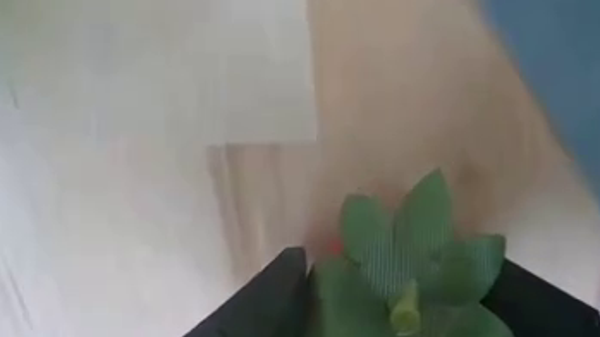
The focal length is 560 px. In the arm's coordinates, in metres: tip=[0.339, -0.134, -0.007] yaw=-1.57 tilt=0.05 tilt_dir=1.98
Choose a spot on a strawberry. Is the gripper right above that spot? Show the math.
Strawberry: pixel (404, 330)
Going straight down, the gripper lands at: (386, 267)
Gap right in the picture ≈ 0.002 m
Gap up in the picture ≈ 0.004 m
Picture right, in the arm's axes = (cos(yaw), sin(yaw)) = (cos(-1.57), sin(-1.57)) = (0.001, -1.000)
Picture up, in the arm's axes = (-sin(yaw), cos(yaw)) = (1.000, 0.001)
Move = gap right × picture right + gap up × picture up = 0.002 × (0.001, -1.000) + 0.004 × (1.000, 0.001) = (0.004, -0.002) m
Target = tip + move = (0.339, -0.134) + (0.004, -0.002) = (0.343, -0.136) m
Distance to move = √(0.004² + (-0.002)²) = 0.004 m
Lined up (within 0.02 m)? 0.004 < 0.02, so yes
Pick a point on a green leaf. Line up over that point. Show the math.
Green leaf: pixel (367, 220)
Going straight down, the gripper lands at: (386, 267)
Gap right in the picture ≈ -0.004 m
Gap up in the picture ≈ 0.015 m
Picture right, in the arm's axes = (cos(yaw), sin(yaw)) = (cos(-1.57), sin(-1.57)) = (0.001, -1.000)
Picture up, in the arm's axes = (-sin(yaw), cos(yaw)) = (1.000, 0.001)
Move = gap right × picture right + gap up × picture up = -0.004 × (0.001, -1.000) + 0.015 × (1.000, 0.001) = (0.015, 0.004) m
Target = tip + move = (0.339, -0.134) + (0.015, 0.004) = (0.354, -0.130) m
Distance to move = √(0.015² + 0.004²) = 0.016 m
Lined up before moving (within 0.02 m)? 0.016 < 0.02, so yes
